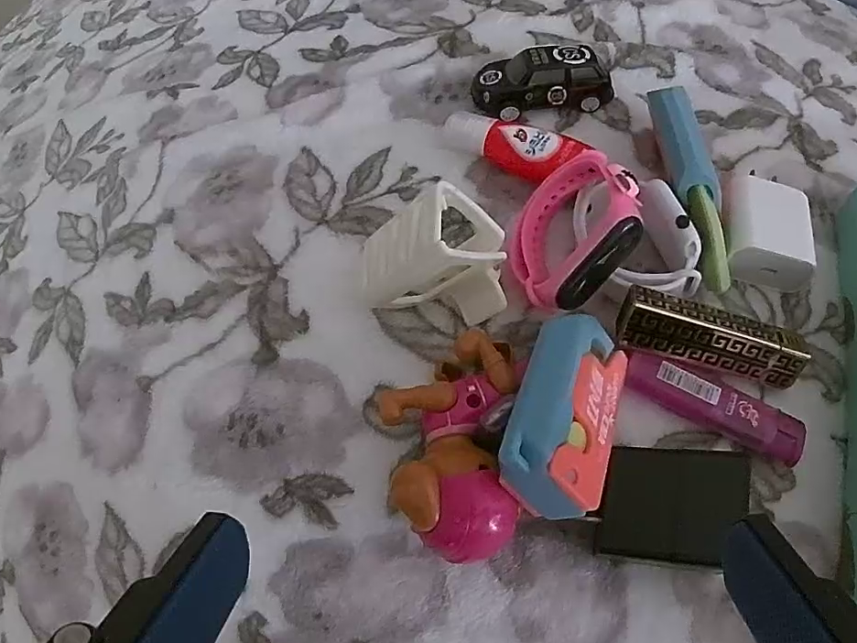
Tracing a straight line with your finger from the black toy car toward the white charger cube seen at (771, 238), do you move right or left?
1) left
2) right
=> 2
If y coordinates were measured upward from the bottom edge of the photo, which of the black toy car or the white charger cube seen at (771, 238) would have the smaller y?
1) the black toy car
2) the white charger cube
=> 2
Which way in the image would the white charger cube seen at (771, 238) need to slide to cover the black toy car, right or left?
1) left
2) right
=> 1
With col = 1 - int(2 * x / width), which index would the pink watch get, column 0 or column 1?
1) column 0
2) column 1
=> 1
Suppose a haze effect is added that grows stronger toward the top of the picture; which of the black toy car or the pink watch looks hazier?
1) the black toy car
2) the pink watch
=> 1
